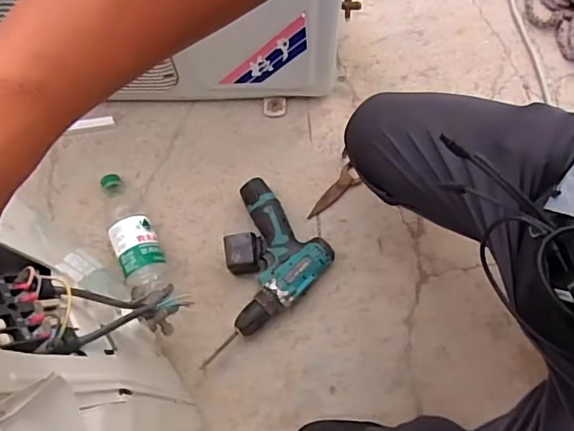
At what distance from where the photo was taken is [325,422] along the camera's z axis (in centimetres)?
71.8

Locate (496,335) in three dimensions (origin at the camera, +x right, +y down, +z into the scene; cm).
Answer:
(33.2, 18.8, 77.6)

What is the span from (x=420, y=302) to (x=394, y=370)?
0.377 ft

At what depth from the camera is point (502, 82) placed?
37.18 inches

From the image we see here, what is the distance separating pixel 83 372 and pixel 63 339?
0.106 feet

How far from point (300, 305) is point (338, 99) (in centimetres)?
39.6

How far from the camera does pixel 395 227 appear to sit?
0.845 meters

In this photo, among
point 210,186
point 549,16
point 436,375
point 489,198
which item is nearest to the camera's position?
point 489,198

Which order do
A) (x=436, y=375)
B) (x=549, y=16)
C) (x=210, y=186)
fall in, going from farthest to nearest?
(x=549, y=16), (x=210, y=186), (x=436, y=375)

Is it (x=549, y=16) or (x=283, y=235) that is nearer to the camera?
(x=283, y=235)

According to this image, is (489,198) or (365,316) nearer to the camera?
(489,198)

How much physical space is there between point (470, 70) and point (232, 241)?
57.8cm

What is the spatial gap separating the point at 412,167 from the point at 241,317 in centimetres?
34.2

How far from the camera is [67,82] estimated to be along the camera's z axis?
20.8cm

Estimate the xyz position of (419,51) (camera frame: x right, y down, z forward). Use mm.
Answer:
(272, -335, 977)

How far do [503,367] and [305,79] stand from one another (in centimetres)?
56.9

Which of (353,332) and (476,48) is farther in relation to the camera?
(476,48)

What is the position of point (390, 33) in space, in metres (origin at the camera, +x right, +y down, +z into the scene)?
(0.218, -0.377, 0.996)

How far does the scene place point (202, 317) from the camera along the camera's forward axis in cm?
80.4

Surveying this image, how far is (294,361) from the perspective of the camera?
77.1 centimetres

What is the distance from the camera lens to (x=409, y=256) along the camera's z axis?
0.829 m

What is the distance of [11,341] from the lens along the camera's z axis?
0.362 m

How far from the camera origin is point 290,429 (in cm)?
74.2
